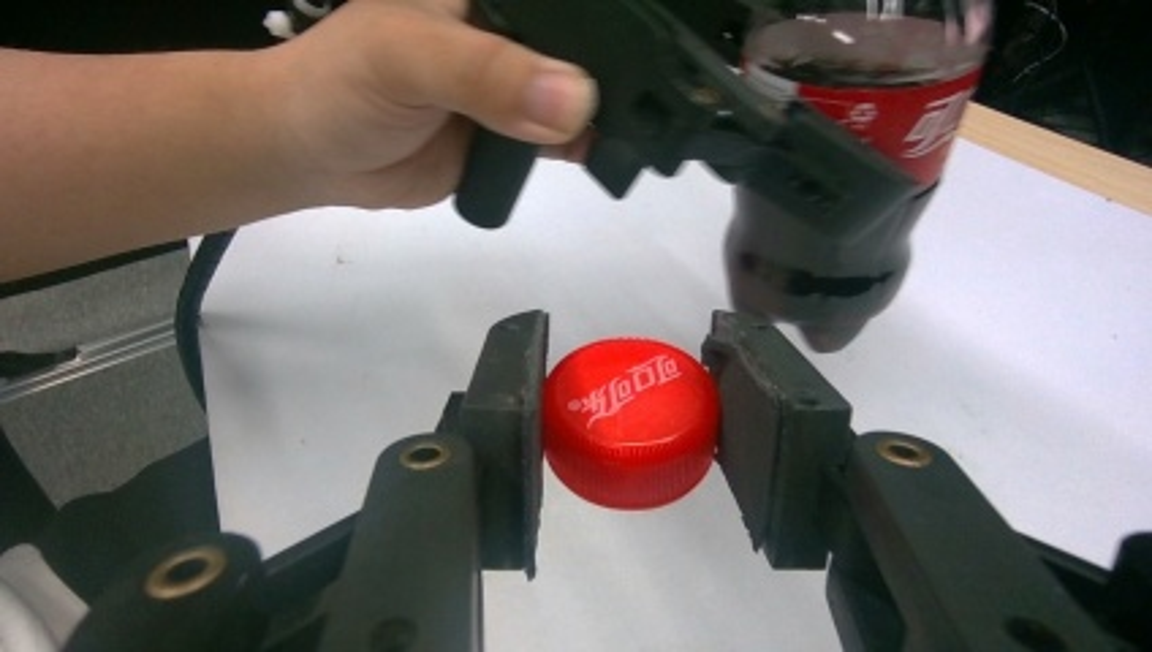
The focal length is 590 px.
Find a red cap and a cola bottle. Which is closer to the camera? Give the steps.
Red cap: pixel (628, 389), depth ~ 9.4 cm
Cola bottle: pixel (878, 61), depth ~ 13.8 cm
Comparison: 9.4 < 13.8
Closer to the camera: red cap
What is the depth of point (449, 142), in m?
0.20
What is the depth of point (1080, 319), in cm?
27.6
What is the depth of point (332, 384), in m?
0.28
